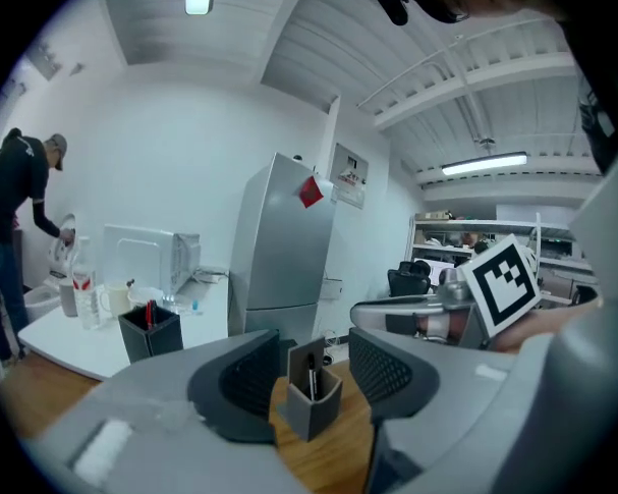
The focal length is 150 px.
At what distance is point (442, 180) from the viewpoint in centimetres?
232.6

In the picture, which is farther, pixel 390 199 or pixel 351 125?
pixel 390 199

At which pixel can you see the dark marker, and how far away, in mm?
[312, 378], 201 mm

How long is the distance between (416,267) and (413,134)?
1793 millimetres

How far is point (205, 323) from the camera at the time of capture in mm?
389

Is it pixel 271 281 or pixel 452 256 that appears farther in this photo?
pixel 452 256

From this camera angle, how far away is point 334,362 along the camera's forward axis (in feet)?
4.081

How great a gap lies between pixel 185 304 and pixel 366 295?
170.0 cm

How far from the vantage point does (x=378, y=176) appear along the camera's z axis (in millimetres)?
1621

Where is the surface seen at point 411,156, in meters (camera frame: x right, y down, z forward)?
(1.663, -1.491, 2.026)

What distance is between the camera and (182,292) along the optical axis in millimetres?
534

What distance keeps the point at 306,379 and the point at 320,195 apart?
2.896ft

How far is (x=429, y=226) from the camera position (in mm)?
2172

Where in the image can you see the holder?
[310,398]

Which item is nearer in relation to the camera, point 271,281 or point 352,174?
point 271,281

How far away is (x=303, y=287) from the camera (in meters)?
0.915

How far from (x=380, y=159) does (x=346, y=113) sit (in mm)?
657

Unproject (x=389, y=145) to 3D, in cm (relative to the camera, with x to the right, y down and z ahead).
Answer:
(106.0, -136.3, 169.9)

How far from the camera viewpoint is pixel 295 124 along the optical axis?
1.327 metres
